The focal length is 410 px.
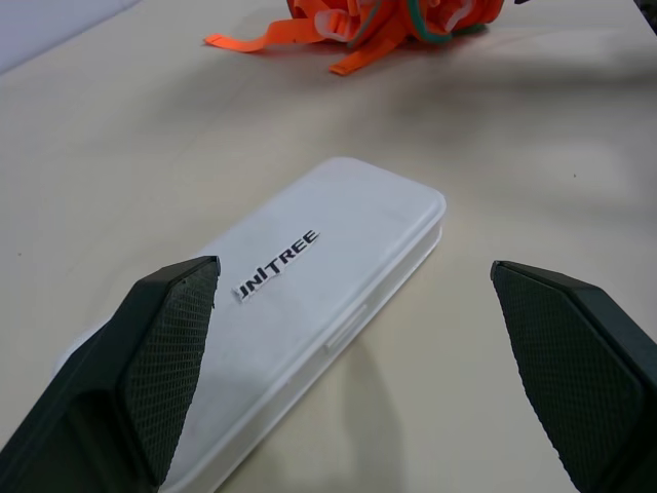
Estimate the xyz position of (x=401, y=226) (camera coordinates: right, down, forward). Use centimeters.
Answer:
(3.3, -1.0, 18.2)

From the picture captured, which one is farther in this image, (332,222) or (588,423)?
(332,222)

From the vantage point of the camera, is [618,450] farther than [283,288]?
No

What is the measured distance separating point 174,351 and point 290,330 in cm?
8.0

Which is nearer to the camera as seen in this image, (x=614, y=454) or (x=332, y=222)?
(x=614, y=454)

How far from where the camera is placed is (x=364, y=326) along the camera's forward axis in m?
0.189

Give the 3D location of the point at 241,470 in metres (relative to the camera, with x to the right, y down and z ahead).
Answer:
(-0.033, 0.085, 0.153)

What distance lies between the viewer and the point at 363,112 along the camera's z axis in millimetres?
307

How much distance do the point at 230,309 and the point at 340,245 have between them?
2.10 inches

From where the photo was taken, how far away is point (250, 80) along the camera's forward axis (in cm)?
36.9

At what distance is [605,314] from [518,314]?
0.075 ft

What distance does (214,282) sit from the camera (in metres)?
0.099

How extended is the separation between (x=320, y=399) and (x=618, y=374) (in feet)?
0.421

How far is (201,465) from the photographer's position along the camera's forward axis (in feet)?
0.411

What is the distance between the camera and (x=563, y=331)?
73mm

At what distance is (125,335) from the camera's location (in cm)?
6.3

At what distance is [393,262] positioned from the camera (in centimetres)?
17.3

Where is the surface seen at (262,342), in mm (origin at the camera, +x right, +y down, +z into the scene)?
(-24, 35, 149)

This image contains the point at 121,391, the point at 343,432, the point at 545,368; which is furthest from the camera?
the point at 343,432

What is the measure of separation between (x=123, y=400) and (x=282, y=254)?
12.2cm

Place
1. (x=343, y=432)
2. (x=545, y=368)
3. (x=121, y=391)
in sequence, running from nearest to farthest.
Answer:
(x=121, y=391) < (x=545, y=368) < (x=343, y=432)

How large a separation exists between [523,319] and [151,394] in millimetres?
75

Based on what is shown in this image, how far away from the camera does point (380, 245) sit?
6.89 inches
